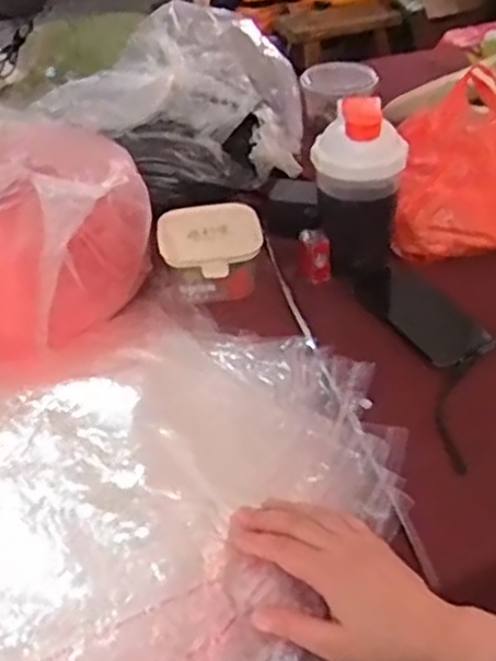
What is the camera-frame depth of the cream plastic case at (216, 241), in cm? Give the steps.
Opposite edges: (157, 241), (263, 241)
Physical size parallel to the image plane ≈ 12.0 cm
Size in the image = 263 - 157 = 106 px
Focal length ≈ 730 px
Depth = focal length · physical size / size in the image = 730 · 12.0 / 106 = 82.6 cm
